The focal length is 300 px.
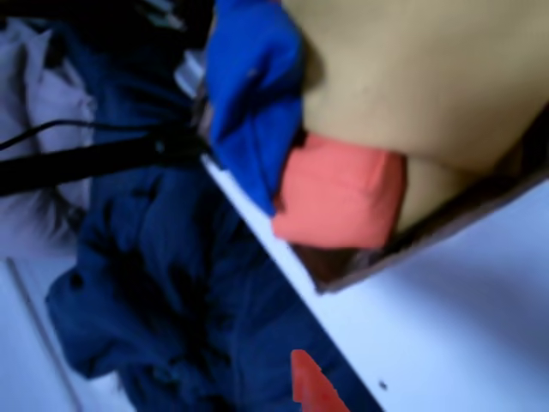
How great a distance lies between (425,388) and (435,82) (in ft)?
0.705

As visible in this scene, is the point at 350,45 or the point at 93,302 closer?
the point at 350,45

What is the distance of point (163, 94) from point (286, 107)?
2.051 feet

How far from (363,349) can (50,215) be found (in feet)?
2.435

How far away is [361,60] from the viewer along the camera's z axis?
0.332ft

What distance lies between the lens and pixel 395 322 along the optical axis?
21.7 centimetres

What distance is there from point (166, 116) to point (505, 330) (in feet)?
2.094

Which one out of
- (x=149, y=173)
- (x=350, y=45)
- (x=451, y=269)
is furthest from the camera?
(x=149, y=173)

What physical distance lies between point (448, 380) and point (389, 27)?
220 millimetres

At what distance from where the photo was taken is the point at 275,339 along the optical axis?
0.383 metres

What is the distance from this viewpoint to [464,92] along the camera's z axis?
94mm

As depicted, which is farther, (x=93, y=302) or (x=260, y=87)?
(x=93, y=302)

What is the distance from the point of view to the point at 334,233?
132 mm

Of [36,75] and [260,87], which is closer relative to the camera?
[260,87]

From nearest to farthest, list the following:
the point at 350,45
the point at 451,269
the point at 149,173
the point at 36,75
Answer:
1. the point at 350,45
2. the point at 451,269
3. the point at 149,173
4. the point at 36,75

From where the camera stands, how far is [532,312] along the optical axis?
15.9 centimetres

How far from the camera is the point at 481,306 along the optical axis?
0.177 m

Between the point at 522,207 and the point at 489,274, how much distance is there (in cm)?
4.3

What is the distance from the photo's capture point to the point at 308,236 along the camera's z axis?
0.144 metres

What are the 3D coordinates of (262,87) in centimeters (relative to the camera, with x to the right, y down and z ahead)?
(-0.4, -4.6, 11.0)

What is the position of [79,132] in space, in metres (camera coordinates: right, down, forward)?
(-0.477, -0.192, 0.737)

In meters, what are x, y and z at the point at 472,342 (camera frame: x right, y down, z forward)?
(0.125, 0.083, 0.186)

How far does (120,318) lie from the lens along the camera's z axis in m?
0.433
